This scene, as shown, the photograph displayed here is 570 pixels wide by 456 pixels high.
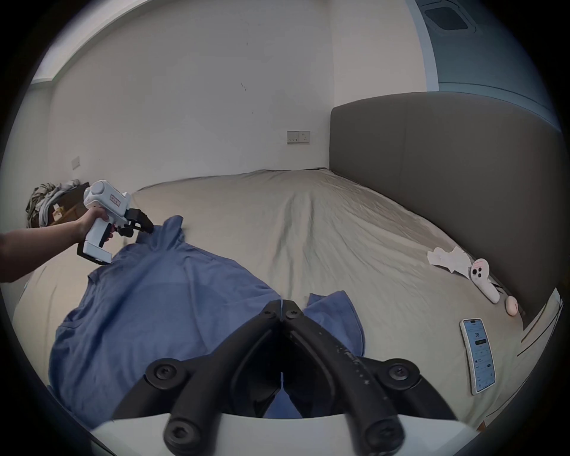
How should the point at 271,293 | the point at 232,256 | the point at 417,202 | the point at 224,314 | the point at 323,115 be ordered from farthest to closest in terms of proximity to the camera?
the point at 323,115
the point at 417,202
the point at 232,256
the point at 271,293
the point at 224,314

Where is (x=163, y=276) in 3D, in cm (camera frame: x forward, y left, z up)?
(29.5, 26.5, -10.3)

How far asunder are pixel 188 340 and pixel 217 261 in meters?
0.188

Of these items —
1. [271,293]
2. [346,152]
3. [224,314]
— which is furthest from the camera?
[346,152]

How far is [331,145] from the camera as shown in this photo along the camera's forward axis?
113.9 centimetres

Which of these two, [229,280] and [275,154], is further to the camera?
[275,154]

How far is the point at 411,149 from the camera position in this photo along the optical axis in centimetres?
48.5

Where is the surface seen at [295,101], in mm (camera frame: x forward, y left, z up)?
(1003, -72, 923)

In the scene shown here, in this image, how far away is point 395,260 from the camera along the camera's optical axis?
334mm

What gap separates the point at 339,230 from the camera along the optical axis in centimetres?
46.3

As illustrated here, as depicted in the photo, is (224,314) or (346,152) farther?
(346,152)

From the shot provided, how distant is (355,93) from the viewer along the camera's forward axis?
31.08 inches

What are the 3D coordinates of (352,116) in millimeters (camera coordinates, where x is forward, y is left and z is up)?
(806, -401, 666)

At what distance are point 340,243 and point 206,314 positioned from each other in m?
0.334

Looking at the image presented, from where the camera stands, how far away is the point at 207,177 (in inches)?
43.78

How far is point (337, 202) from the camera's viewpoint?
0.645m

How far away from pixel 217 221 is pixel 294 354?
1.651ft

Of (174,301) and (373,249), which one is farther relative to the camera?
(373,249)

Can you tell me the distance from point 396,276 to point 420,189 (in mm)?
420

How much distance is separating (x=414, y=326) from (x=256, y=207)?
582 mm

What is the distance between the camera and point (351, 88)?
793 millimetres

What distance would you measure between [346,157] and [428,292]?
0.940 metres

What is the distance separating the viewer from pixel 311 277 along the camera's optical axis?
0.315m
